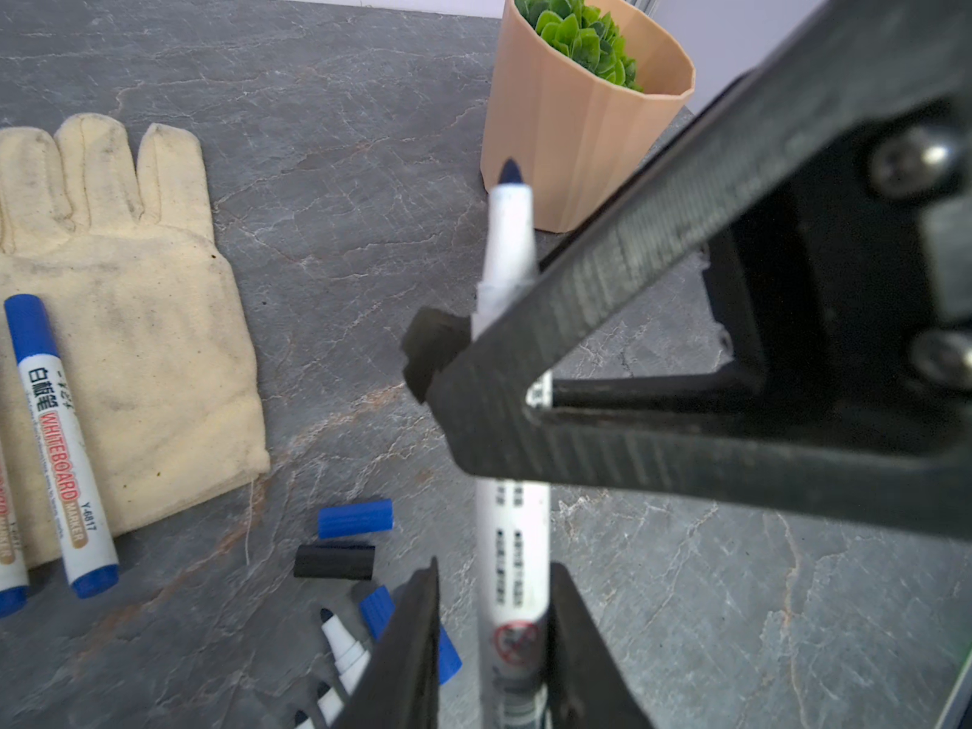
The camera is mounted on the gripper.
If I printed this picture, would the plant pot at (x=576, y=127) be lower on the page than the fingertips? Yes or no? No.
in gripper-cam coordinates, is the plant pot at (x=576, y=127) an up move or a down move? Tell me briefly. Up.
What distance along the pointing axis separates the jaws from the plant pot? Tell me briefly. Roughly 22.8 centimeters ahead of the tips.
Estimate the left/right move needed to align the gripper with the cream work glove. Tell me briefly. Close to 22.0 centimeters to the left.
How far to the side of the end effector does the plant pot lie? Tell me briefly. About 6.3 centimeters to the right, I think.
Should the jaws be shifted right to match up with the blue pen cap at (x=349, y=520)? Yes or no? no
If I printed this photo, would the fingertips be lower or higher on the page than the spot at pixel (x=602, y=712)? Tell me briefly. The fingertips are higher in the photo.
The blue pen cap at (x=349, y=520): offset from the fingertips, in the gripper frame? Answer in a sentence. You'd move 6.0 centimeters to the left, 6.2 centimeters down and 8.0 centimeters forward.
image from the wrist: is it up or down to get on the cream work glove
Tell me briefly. Up, toward the cream work glove.
